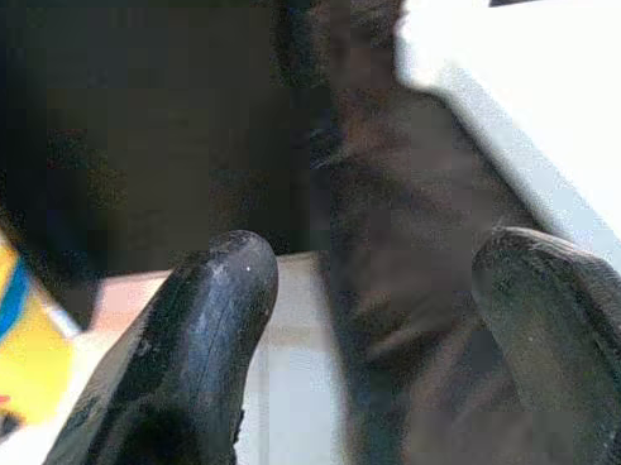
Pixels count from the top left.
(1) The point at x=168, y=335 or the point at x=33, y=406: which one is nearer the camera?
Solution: It looks like the point at x=168, y=335 is nearer.
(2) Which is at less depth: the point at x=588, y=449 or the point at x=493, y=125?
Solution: The point at x=588, y=449 is closer.
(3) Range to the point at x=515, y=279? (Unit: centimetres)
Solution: Estimated at 8.5cm.
